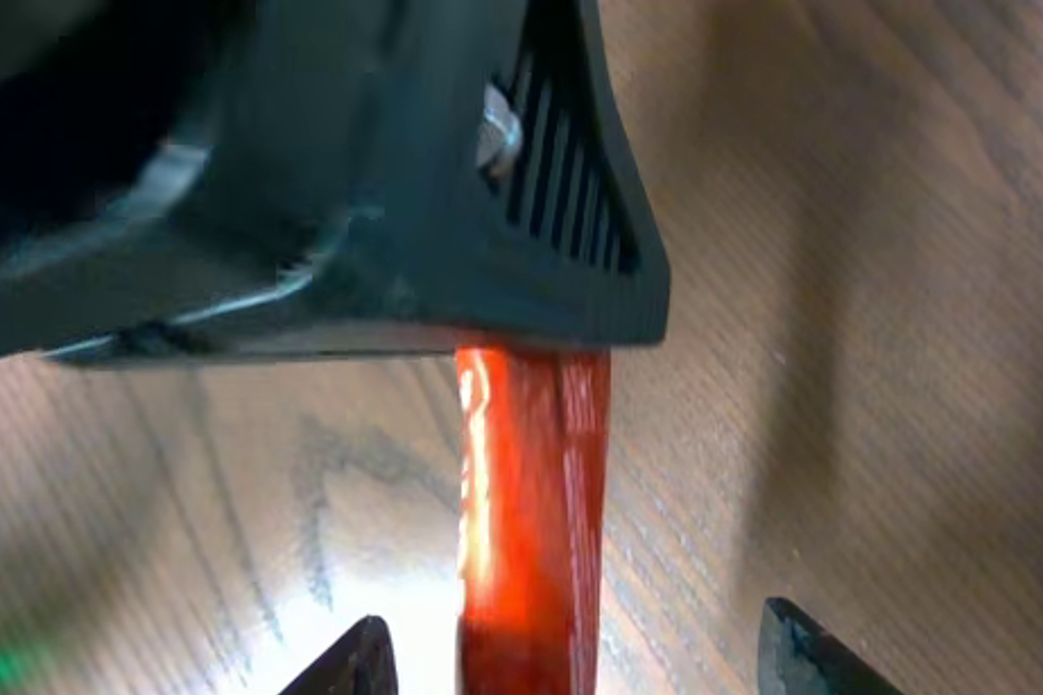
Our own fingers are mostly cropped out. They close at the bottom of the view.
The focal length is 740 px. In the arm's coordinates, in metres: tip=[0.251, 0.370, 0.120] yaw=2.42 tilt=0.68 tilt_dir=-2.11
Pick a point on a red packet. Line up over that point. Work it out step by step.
Red packet: at (532, 510)
Where the gripper would land: (559, 672)
Offset right in the image ≈ -0.003 m
Offset up in the image ≈ 0.021 m
Image right, in the arm's axes = (cos(yaw), sin(yaw)) = (cos(2.42), sin(2.42)) = (-0.751, 0.661)
Image up, in the arm's axes = (-sin(yaw), cos(yaw)) = (-0.661, -0.751)
Move = offset right × image right + offset up × image up = -0.003 × (-0.751, 0.661) + 0.021 × (-0.661, -0.751) = (-0.012, -0.018) m
Target = tip + move = (0.251, 0.370) + (-0.012, -0.018) = (0.239, 0.352) m
Distance to move = √((-0.012)² + (-0.018)²) = 0.022 m
Lined up before moving (within 0.02 m)? 0.022 ≥ 0.02, so no
